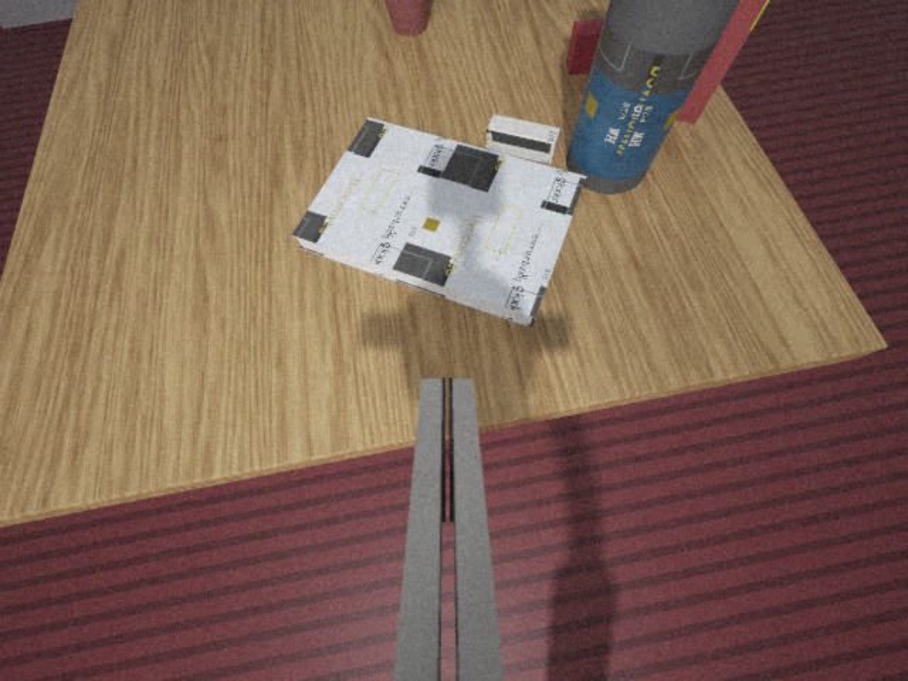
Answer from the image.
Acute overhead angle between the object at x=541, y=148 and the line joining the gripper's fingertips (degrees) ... 20°
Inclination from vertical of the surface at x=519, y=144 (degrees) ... 1°
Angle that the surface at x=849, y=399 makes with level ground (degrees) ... 0°
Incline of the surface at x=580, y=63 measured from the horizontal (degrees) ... 90°
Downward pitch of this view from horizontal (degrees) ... 68°
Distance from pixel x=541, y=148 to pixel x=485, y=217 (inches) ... 3in
